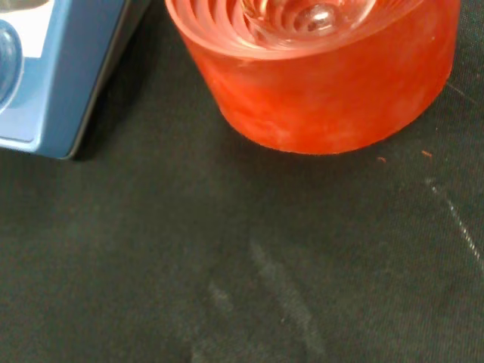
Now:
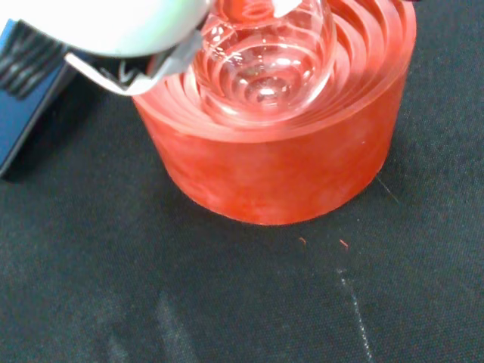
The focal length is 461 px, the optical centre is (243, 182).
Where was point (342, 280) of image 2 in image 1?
[433, 188]
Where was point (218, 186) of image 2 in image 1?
[288, 117]
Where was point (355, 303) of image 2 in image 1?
[451, 208]
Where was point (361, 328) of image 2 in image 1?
[463, 231]
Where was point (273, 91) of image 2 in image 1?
[323, 15]
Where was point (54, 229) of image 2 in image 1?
[133, 195]
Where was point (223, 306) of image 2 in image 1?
[314, 235]
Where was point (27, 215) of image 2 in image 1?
[105, 188]
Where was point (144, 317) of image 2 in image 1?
[237, 258]
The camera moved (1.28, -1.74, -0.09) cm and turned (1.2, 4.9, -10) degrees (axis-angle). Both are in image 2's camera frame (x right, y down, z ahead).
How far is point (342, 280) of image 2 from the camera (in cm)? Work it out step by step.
Same point in image 1: (433, 188)
Lens distortion: small
With the camera's turn undone = (433, 188) rotated by (-1.2, -4.9, 10) degrees = (384, 226)
Disparity in y = 226 - 280 = -54 px
Pixels from centre = 226 - 182 = 44 px
Depth = (focal length · move down - pixels from centre · move ahead) / disparity = (461 · (-1.74) - 44 · (-0.09)) / (-54) = (-802.14 - (-3.96)) / (-54) = -798.18 / (-54) = 14.8 cm
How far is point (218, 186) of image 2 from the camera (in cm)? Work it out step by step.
Same point in image 1: (288, 117)
Lens distortion: small
With the camera's turn undone = (288, 117) rotated by (-1.2, -4.9, 10) degrees = (258, 132)
Disparity in y = 132 - 186 = -54 px
Pixels from centre = 132 - 182 = -50 px
Depth = (focal length · move down - pixels from centre · move ahead) / disparity = (461 · (-1.74) - (-50) · (-0.09)) / (-54) = (-802.14 - 4.5) / (-54) = -806.64 / (-54) = 14.9 cm
